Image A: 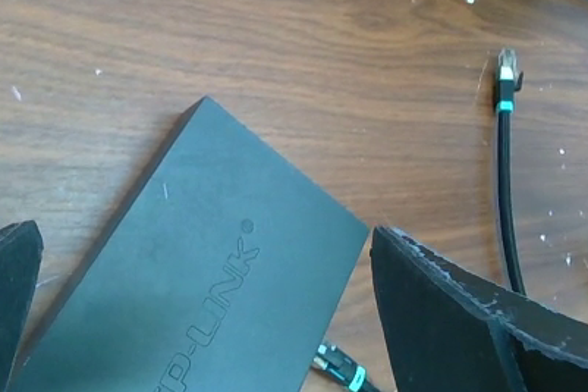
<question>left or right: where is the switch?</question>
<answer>left</answer>
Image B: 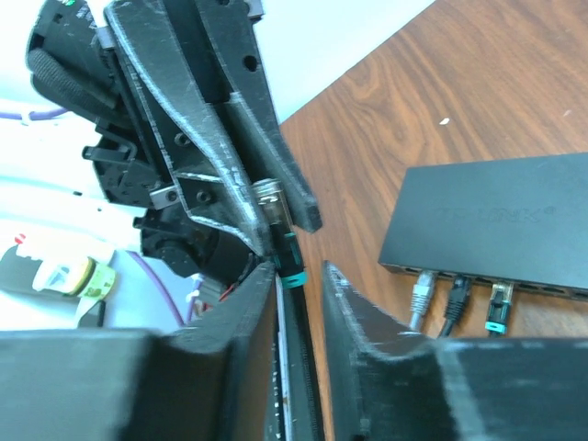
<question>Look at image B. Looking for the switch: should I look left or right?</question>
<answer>right</answer>
